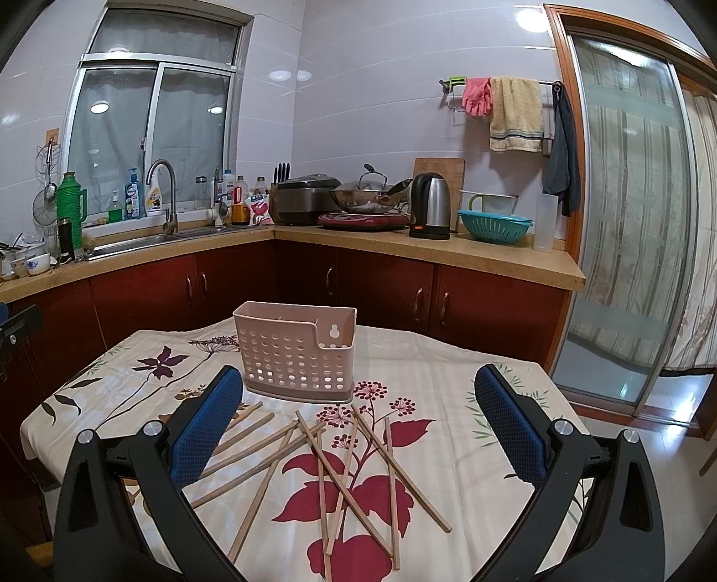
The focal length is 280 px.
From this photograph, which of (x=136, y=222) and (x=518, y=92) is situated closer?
(x=518, y=92)

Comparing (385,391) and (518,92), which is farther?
(518,92)

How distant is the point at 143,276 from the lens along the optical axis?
726mm

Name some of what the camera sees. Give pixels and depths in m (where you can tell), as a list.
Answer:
- counter (449, 255): 0.721 m
- upright pink perforated utensil holder (296, 354): 0.403 m
- sliding glass door (631, 222)
- floral tablecloth (449, 387): 0.468 m

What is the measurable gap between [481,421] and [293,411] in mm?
298

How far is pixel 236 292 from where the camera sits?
3.470ft

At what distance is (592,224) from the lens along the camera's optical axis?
100.2cm

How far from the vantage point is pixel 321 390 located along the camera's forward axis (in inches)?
16.68

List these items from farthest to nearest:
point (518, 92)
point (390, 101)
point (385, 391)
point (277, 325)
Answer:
point (390, 101) > point (518, 92) > point (385, 391) > point (277, 325)

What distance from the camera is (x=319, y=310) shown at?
442 mm

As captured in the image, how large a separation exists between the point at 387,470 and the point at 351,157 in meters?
1.554

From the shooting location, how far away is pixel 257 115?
1.461 metres

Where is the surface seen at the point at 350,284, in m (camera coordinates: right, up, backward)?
(-0.027, 0.024, -0.963)

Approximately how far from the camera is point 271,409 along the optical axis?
1.327 ft

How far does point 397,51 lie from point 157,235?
1613 millimetres

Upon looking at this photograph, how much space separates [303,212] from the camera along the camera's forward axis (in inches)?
48.29

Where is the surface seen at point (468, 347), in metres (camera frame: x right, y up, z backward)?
(0.319, -0.163, -0.762)

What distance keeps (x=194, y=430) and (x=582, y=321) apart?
1648 mm
